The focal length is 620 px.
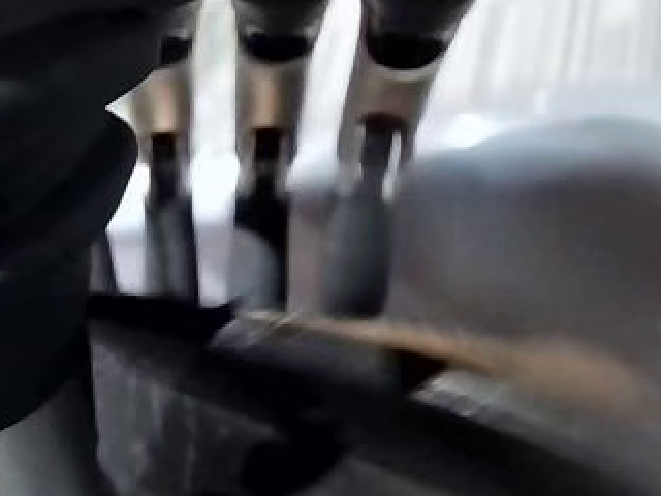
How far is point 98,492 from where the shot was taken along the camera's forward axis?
0.108m

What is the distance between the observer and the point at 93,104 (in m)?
0.066

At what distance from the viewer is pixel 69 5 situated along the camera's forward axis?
56 millimetres

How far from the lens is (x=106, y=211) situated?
75 millimetres

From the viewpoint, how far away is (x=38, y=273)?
0.069m

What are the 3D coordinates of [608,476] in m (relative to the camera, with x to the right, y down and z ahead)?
(0.057, 0.048, 0.150)

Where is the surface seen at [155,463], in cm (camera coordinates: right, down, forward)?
(-4.2, 5.3, 14.8)

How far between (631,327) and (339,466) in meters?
0.085

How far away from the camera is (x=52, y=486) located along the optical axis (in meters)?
0.096

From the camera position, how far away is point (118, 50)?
0.218 feet

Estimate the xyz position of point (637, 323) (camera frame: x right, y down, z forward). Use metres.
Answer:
(0.076, 0.019, 0.182)

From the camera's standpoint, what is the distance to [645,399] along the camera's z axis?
0.540 ft

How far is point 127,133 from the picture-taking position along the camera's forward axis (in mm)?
81

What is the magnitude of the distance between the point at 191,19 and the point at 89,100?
2.34 inches

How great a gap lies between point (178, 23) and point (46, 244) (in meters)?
0.051

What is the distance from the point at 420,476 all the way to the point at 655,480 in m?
0.049
